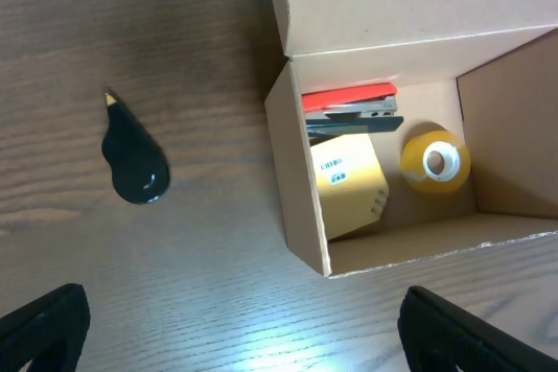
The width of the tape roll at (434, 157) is 6 cm.
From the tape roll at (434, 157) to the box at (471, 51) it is 9 cm.
